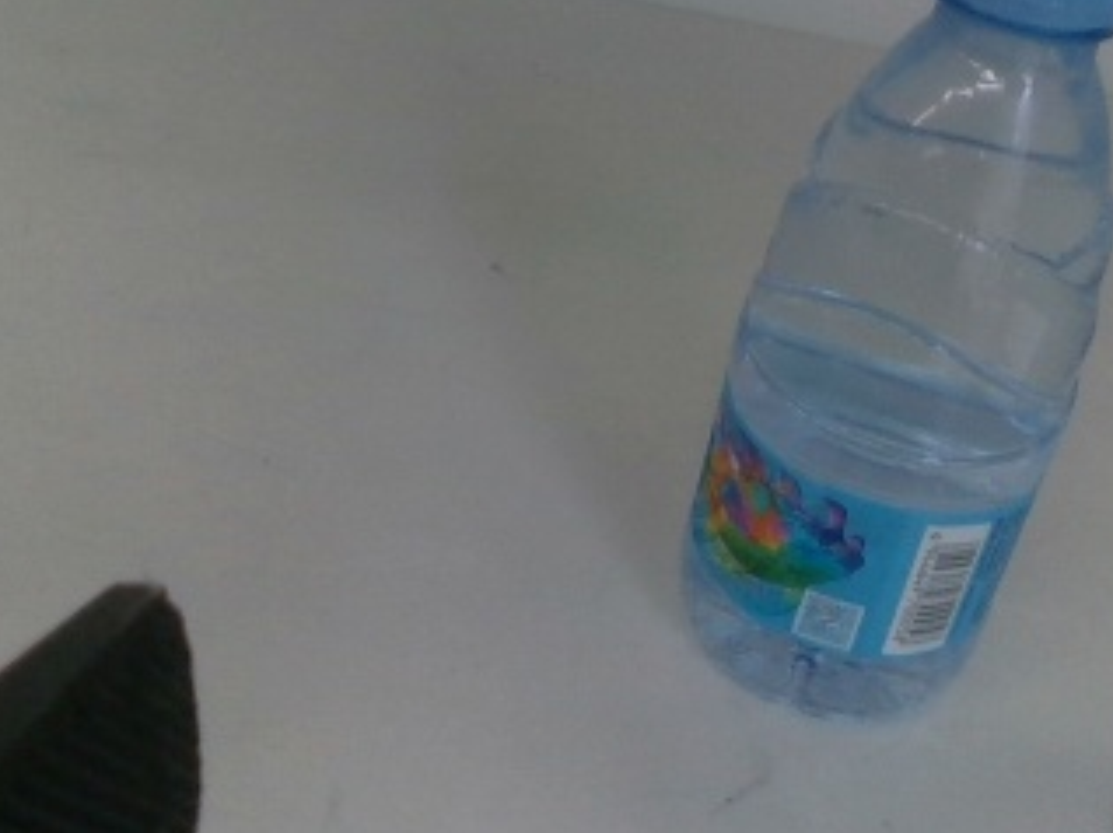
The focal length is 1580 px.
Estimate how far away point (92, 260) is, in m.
0.408
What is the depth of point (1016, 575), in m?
0.369
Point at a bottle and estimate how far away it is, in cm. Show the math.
Pixel: (922, 302)
Edge pixels: (774, 239), (1080, 359)
Apparent span = sqrt((1080 - 774)**2 + (359 - 239)**2) = 329 px
Actual span ~ 5.7 cm
Depth = focal length * actual span / apparent span = 1580 * 5.7 / 329 = 27.4 cm
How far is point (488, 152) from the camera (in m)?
0.496
